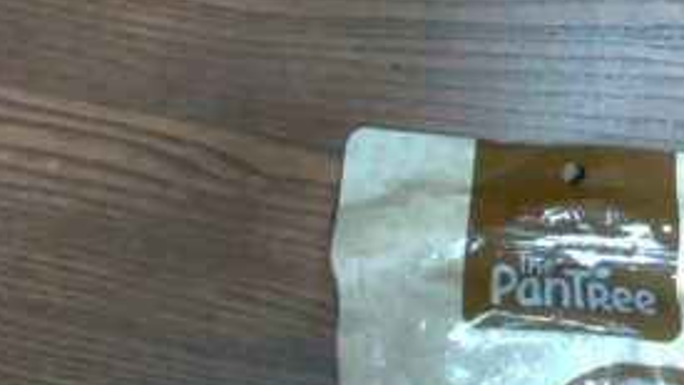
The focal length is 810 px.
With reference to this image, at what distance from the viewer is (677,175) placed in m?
0.262

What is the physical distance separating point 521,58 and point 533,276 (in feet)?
0.243

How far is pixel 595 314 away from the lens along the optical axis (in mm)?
249

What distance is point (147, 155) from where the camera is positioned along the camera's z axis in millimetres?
289

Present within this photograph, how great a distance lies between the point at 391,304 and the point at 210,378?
7.4 cm

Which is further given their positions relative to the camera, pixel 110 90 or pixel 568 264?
pixel 110 90

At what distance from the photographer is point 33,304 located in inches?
11.82

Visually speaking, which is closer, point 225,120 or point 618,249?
point 618,249

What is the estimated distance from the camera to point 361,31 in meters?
0.274

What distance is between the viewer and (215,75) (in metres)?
0.282

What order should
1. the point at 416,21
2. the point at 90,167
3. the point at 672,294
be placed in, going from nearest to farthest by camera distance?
the point at 672,294 → the point at 416,21 → the point at 90,167

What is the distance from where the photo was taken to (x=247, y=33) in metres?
0.279

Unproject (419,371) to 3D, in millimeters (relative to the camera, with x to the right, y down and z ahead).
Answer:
(26, 59, 268)

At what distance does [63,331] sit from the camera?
300 mm

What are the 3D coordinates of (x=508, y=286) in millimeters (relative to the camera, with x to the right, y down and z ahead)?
(53, 30, 253)

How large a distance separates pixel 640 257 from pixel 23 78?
216 mm

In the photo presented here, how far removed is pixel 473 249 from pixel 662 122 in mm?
79

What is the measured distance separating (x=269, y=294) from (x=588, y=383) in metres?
0.112

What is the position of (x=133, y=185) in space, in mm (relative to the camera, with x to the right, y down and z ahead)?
(-70, -3, 291)

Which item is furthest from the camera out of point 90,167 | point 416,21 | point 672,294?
point 90,167

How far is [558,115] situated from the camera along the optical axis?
26.8cm

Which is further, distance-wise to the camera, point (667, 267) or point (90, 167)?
point (90, 167)

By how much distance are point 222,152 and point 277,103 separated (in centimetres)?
2.5
